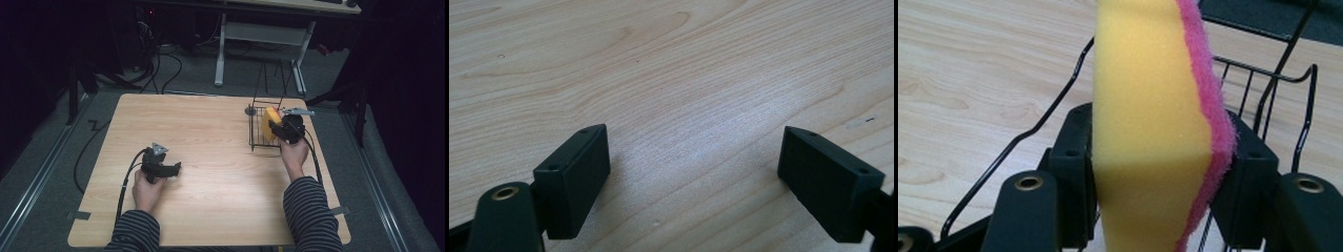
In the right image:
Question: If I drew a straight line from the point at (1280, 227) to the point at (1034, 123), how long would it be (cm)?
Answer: about 20.9 centimetres

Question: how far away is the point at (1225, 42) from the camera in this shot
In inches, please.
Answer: about 12.1 inches

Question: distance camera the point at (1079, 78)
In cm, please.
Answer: about 28.1 centimetres

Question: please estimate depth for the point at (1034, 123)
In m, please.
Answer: about 0.251 metres

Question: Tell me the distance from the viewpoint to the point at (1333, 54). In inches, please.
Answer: about 11.8 inches

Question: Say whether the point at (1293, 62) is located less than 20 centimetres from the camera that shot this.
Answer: no

